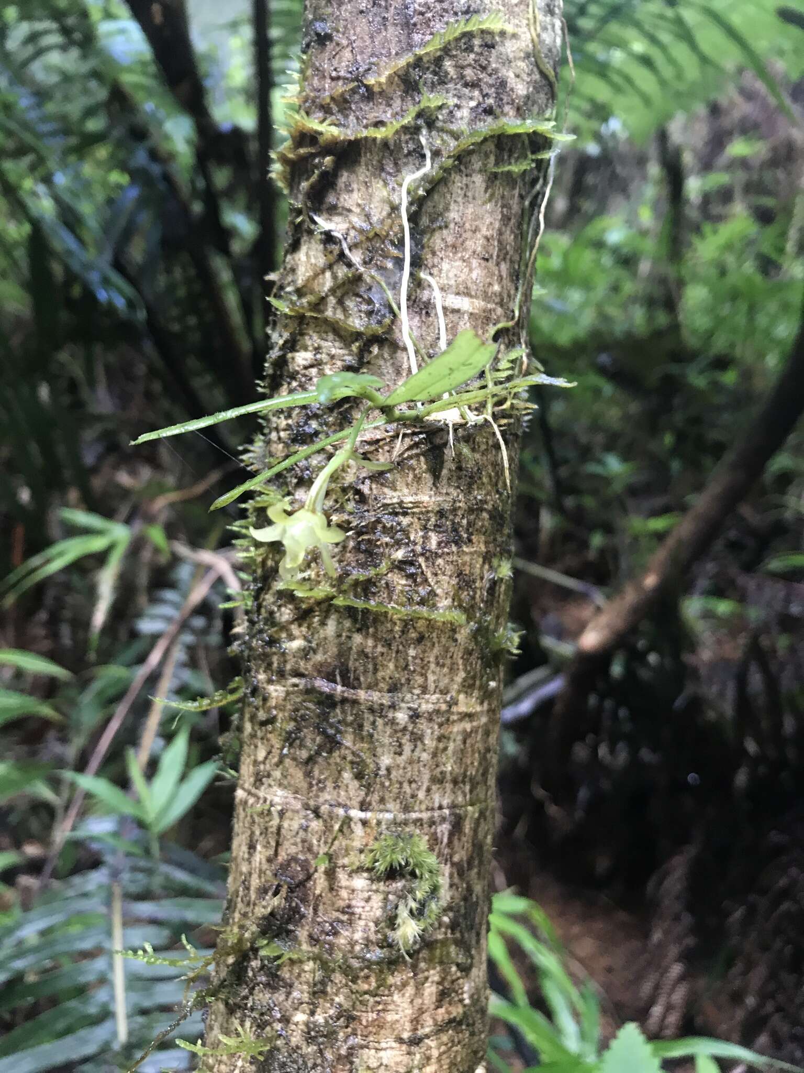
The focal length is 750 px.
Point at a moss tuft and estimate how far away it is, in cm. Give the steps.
Position in the image: (417, 884)
Edge pixels: (395, 833), (420, 938)
Size in the image = sqrt((420 - 395)^2 + (938 - 833)^2) = 108 px
Physical size ≈ 3.2 cm
Depth = focal length * physical size / size in the image = 750 * 3.2 / 108 = 22.2 cm
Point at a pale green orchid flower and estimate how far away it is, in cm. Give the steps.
Position in the image: (300, 537)
Edge pixels: (252, 529), (339, 543)
Size in the image = sqrt((339 - 252)^2 + (543 - 529)^2) = 88 px
Physical size ≈ 2.3 cm
Depth = focal length * physical size / size in the image = 750 * 2.3 / 88 = 19.6 cm
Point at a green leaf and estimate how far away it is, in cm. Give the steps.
Position in the image: (230, 415)
Edge pixels: (133, 441), (315, 394)
Size in the image = sqrt((315 - 133)^2 + (441 - 394)^2) = 188 px
Physical size ≈ 4.5 cm
Depth = focal length * physical size / size in the image = 750 * 4.5 / 188 = 18.0 cm
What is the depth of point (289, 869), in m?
0.230
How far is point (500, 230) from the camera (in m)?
0.244
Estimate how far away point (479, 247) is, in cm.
24.0
